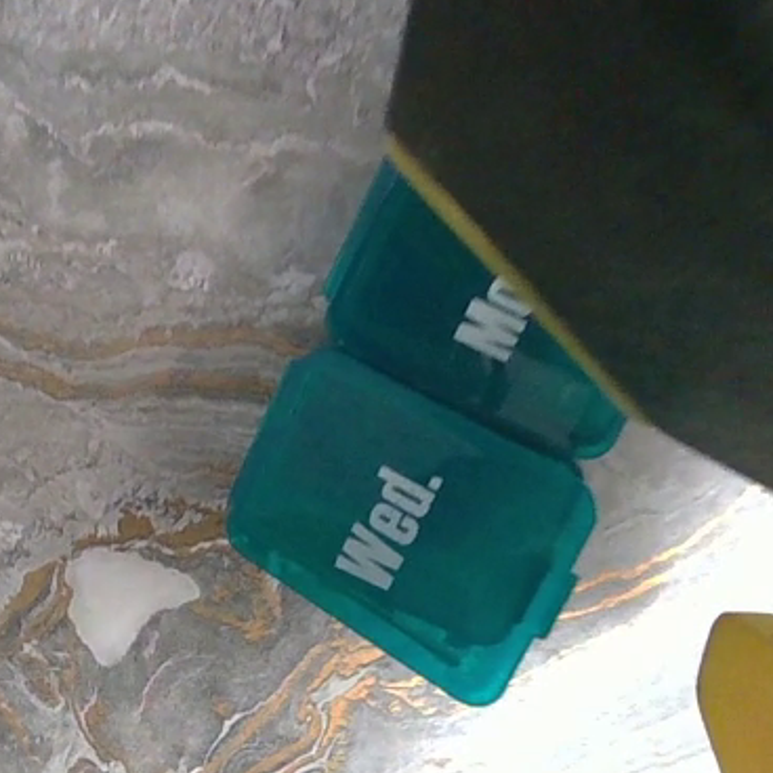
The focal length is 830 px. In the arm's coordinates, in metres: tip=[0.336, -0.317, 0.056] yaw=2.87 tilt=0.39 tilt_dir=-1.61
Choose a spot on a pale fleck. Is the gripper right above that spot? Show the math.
Pale fleck: pixel (127, 597)
Spot straight below the gripper: (300, 634)
Error right in the image ~ -0.030 m
Error up in the image ~ -0.007 m (as if seen from straight overhead; perspective puts the point's pixel above the landing spot)
Image right, in the arm's axes = (cos(yaw), sin(yaw)) = (cos(2.87), sin(2.87)) = (-0.963, 0.268)
Image up, in the arm's axes = (-sin(yaw), cos(yaw)) = (-0.268, -0.963)
Move = error right * image right + error up * image up = -0.030 * (-0.963, 0.268) + (-0.007) * (-0.268, -0.963) = (0.031, -0.001) m
Goal = tip + move = (0.336, -0.317) + (0.031, -0.001) = (0.367, -0.318) m
Distance to move = sqrt(0.031**2 + (-0.001)**2) = 0.031 m
Lined up (within 0.02 m)? 0.031 >= 0.02, so no
